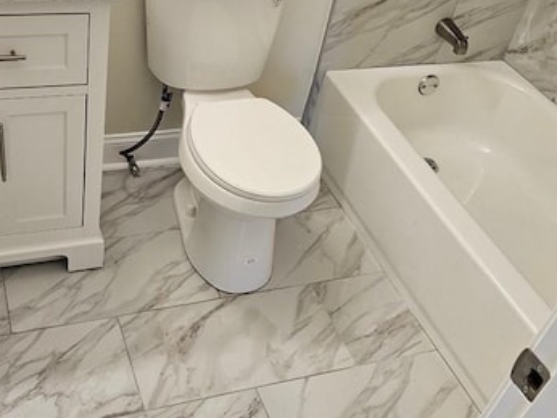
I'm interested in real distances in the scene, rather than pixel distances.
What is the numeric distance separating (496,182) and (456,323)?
2.35 feet

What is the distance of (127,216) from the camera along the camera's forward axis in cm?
209

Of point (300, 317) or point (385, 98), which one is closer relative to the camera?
point (300, 317)

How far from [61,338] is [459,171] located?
4.67 feet

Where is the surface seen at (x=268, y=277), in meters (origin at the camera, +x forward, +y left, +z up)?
(1.98, 0.03, -0.19)

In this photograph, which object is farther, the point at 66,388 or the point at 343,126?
the point at 343,126

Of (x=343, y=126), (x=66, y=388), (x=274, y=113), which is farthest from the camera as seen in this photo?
(x=343, y=126)

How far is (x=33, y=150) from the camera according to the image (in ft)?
5.22

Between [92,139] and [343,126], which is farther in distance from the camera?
[343,126]

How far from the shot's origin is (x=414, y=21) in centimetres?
230

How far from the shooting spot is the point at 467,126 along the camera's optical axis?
251 centimetres

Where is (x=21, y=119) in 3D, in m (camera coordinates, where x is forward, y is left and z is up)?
(1.53, 0.59, 0.21)

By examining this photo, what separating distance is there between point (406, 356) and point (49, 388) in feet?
3.00

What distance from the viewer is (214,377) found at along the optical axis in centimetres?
171

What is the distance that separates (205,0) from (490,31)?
1.13 metres

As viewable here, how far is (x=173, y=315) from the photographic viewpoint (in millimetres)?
1830

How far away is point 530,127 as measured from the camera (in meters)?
2.39

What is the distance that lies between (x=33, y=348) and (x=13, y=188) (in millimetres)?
400

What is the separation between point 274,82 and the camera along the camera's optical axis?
2.28 meters

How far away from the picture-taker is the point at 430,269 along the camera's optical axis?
1.92m

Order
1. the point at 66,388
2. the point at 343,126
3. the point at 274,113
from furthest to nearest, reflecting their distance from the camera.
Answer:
the point at 343,126
the point at 274,113
the point at 66,388

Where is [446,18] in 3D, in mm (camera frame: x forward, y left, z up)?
(2326, -545, 628)

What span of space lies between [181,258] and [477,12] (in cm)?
128
